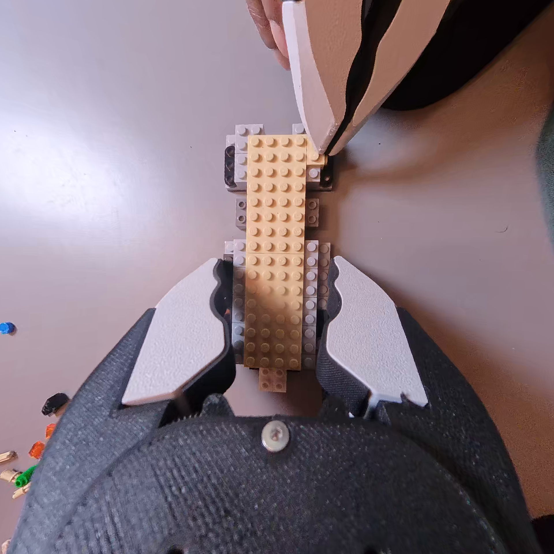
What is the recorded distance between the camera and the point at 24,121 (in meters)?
0.158

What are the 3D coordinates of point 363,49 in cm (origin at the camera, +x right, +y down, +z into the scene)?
(3.5, -9.1, 9.3)

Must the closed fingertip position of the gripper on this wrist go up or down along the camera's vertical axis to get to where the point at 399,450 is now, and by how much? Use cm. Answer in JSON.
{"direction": "down", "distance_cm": 4.5}

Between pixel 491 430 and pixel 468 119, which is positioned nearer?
pixel 491 430

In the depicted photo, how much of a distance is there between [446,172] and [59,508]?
0.201m

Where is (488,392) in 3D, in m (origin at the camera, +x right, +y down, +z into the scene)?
(0.127, 0.069, 0.140)

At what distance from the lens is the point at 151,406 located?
59 millimetres

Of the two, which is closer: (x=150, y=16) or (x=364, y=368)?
(x=364, y=368)

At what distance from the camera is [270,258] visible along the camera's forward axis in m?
0.127

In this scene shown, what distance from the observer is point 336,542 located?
3.7 centimetres

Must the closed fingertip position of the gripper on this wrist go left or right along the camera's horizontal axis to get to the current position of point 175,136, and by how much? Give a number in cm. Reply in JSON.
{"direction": "left", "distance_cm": 6.6}

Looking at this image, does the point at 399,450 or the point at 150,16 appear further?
the point at 150,16

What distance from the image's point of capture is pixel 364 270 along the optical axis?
14.4cm

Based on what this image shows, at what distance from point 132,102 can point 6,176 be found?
0.333 ft

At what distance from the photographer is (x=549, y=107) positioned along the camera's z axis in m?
0.134

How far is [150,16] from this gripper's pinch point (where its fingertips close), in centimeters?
17.9

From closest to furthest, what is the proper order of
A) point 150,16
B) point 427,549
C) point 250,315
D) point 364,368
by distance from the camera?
point 427,549, point 364,368, point 250,315, point 150,16

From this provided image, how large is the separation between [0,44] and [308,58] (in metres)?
0.226

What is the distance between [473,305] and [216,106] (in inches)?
7.93

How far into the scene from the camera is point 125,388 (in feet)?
0.204

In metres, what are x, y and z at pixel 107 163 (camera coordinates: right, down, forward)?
(-0.113, -0.075, 0.155)

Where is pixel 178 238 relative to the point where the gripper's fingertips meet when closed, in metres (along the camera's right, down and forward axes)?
(-0.065, -0.016, 0.008)

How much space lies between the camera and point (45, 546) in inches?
1.52

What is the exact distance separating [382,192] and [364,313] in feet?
0.298

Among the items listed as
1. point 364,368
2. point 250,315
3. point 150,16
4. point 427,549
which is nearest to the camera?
point 427,549

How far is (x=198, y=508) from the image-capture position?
0.040m

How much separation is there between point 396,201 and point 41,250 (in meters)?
0.236
